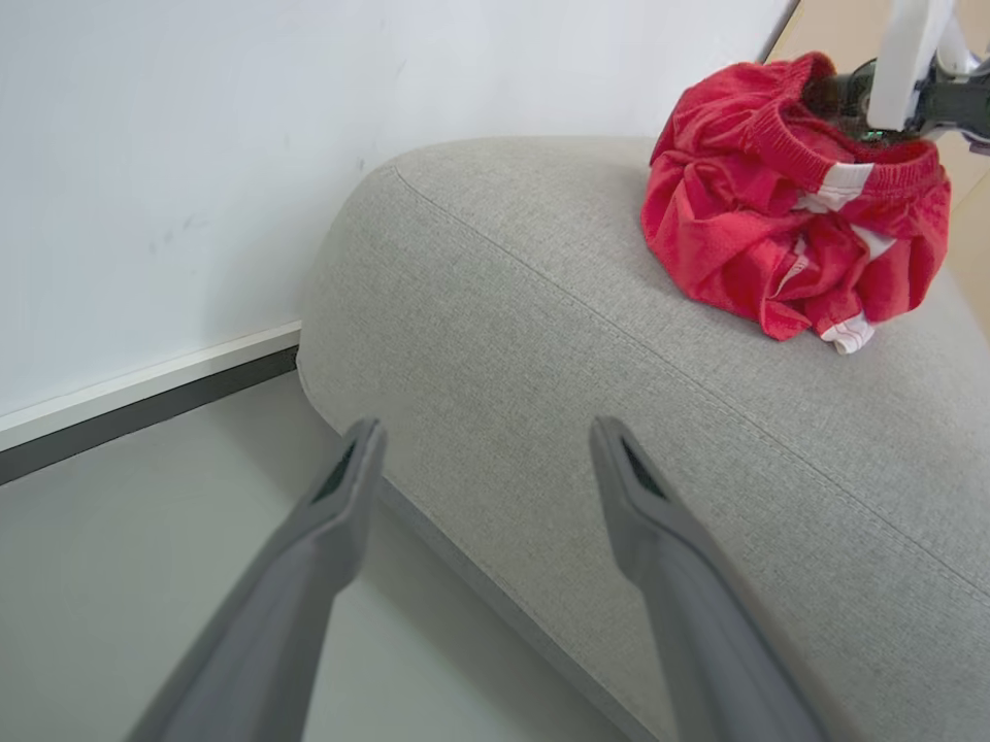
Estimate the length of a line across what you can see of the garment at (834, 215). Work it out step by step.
Real span ≈ 19.6 cm
Edge pixels: (663, 129), (938, 267)
Span in the image = √((938 - 663)² + (267 - 129)²) = 308 px
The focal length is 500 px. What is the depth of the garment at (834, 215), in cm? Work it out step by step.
Distance = focal length × real span / span in the image = 500 × 19.6 / 308 = 31.8 cm
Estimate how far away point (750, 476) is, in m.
0.27
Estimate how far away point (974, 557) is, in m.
0.25
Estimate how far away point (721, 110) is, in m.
0.33
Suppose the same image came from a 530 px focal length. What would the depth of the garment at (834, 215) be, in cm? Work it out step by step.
Distance = focal length × real span / span in the image = 530 × 19.6 / 308 = 33.7 cm
